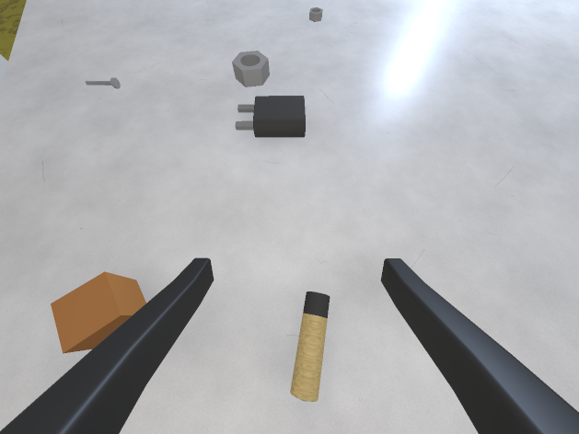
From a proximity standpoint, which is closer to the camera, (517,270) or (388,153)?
(517,270)

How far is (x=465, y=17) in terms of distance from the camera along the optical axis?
11.37 inches

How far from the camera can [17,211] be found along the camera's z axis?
0.163m

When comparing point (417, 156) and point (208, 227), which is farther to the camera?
point (417, 156)

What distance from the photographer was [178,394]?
116mm

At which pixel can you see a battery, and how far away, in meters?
(310,348), 0.112 meters

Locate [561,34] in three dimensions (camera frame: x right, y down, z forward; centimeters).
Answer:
(34.4, -23.0, 26.9)

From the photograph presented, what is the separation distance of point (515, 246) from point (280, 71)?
263 mm

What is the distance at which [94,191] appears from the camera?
17.1cm

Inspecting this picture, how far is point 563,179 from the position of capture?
6.85 inches

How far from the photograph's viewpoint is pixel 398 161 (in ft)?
0.600

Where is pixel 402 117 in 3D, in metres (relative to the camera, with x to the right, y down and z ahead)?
(0.109, -0.096, 0.206)

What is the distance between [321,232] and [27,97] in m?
0.325

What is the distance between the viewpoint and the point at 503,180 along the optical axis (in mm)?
174

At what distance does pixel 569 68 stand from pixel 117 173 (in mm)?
477

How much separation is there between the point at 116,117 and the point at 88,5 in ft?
0.844

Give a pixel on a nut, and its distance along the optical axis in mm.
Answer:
(251, 73), 214 mm

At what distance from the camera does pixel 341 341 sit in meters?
0.126

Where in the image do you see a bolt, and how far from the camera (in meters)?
[112, 83], 0.218 meters

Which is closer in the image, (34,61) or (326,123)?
(326,123)

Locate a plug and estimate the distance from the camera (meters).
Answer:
(275, 116), 0.180 meters

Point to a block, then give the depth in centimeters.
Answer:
[95,311], 10.8 centimeters
